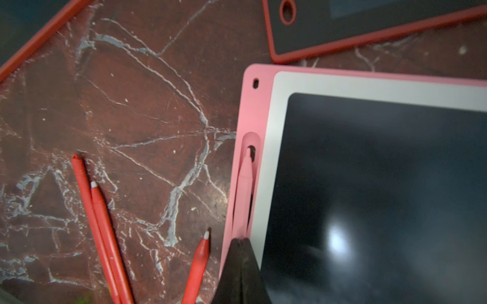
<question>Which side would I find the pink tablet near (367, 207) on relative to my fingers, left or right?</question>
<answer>Right.</answer>
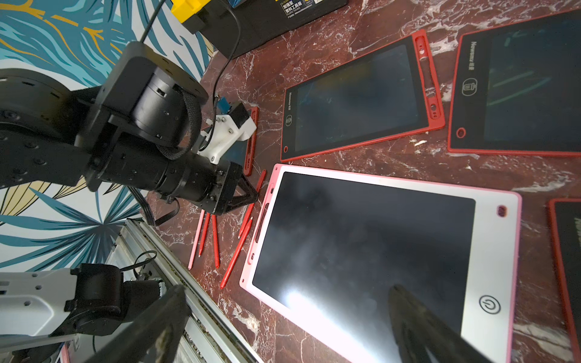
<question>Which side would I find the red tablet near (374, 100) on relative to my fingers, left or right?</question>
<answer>Right.</answer>
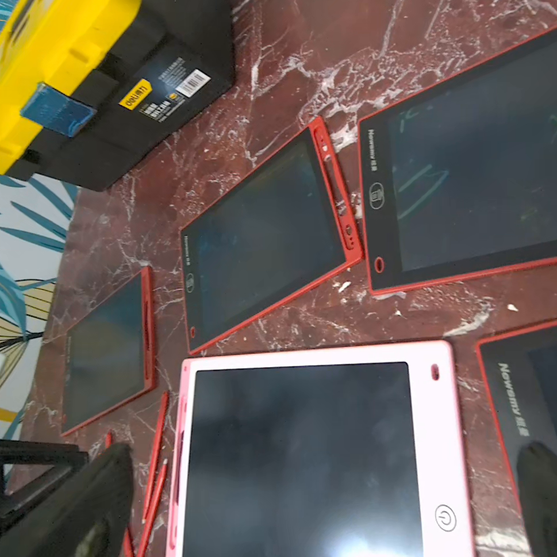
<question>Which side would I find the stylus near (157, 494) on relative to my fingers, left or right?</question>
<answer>Left.</answer>
